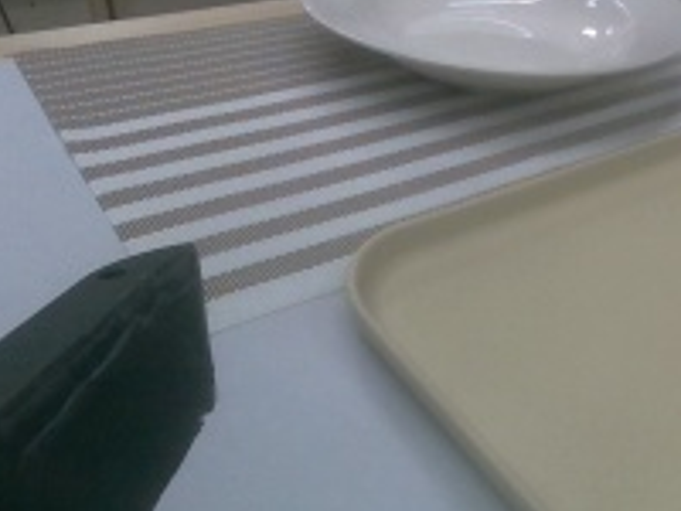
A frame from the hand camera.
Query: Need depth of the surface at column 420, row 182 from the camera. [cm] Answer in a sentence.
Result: Relative to the camera, the surface at column 420, row 182 sits at a depth of 29.9 cm.
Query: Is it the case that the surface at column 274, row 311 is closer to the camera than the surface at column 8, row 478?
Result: No
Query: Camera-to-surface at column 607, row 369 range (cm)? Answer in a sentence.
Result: The distance from the camera to the surface at column 607, row 369 comes out to 21.0 cm.
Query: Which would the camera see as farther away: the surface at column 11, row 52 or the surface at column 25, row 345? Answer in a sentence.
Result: Of the surface at column 11, row 52 and the surface at column 25, row 345, the one sitting further away is the surface at column 11, row 52.
